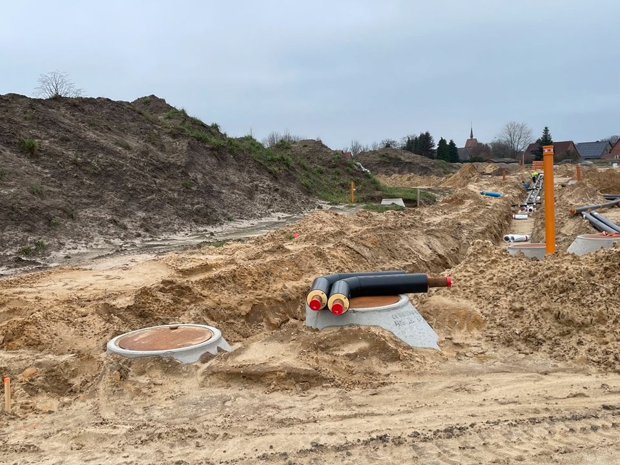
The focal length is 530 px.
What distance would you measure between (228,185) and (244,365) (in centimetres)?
1568

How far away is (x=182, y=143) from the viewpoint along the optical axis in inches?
835

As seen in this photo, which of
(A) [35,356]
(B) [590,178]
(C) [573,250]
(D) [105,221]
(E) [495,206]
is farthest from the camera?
(B) [590,178]

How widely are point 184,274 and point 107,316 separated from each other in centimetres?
199

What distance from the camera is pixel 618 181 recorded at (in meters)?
25.1

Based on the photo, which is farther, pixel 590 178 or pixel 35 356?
pixel 590 178

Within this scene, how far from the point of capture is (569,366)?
5.14m

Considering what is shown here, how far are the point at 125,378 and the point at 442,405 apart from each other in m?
2.82

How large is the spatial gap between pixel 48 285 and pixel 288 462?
600 centimetres

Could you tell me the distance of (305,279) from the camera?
8.64 meters

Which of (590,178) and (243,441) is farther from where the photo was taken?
(590,178)

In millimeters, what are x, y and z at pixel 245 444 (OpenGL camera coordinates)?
(-464, -1514, -3816)

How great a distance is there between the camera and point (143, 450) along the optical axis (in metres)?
3.79

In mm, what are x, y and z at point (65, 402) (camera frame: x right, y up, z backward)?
(-2147, -1495, -4684)

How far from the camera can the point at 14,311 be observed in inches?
262

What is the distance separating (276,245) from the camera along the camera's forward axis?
1001cm

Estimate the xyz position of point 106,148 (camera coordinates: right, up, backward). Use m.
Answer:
(-6.70, 2.76, -17.58)

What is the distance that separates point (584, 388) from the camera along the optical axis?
460 cm

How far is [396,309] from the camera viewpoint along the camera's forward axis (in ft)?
18.6

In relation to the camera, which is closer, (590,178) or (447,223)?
(447,223)

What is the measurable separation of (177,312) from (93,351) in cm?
138

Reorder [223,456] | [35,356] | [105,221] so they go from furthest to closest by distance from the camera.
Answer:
[105,221] > [35,356] > [223,456]

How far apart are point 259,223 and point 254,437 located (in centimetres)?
1408
